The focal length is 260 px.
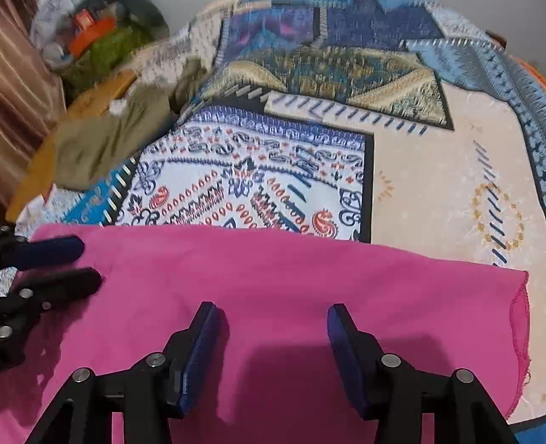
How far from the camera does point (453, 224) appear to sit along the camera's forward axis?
5.42 inches

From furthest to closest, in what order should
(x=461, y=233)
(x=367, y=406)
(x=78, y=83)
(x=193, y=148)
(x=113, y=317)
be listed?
(x=78, y=83)
(x=193, y=148)
(x=461, y=233)
(x=113, y=317)
(x=367, y=406)

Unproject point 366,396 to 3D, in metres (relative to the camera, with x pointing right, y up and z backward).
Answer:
(0.028, -0.050, -0.060)

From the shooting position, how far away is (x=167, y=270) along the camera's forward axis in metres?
0.125

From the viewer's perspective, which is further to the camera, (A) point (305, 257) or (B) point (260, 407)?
(A) point (305, 257)

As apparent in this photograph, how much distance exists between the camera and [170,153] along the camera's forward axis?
0.563ft

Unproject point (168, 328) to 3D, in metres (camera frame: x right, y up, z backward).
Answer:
(-0.049, -0.049, -0.108)

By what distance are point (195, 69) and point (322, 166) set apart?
0.306m

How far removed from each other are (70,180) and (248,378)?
1.349ft

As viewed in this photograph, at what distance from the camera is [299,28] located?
1.216 ft

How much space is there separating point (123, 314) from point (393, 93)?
0.858ft

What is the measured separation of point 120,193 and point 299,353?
0.536 ft

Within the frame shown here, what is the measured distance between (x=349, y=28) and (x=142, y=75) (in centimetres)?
42.5

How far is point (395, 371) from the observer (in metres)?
0.064

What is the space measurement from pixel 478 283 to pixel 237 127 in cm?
18.0

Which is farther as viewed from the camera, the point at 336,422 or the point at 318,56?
the point at 318,56

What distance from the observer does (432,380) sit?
0.201 ft

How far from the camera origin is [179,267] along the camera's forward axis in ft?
0.412

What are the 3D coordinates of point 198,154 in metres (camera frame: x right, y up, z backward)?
(-0.049, 0.046, -0.166)

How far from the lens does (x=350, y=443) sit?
75mm

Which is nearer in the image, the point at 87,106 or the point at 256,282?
the point at 256,282

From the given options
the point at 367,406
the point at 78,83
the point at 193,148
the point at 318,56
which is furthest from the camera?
the point at 78,83

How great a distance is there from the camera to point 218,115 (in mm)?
181
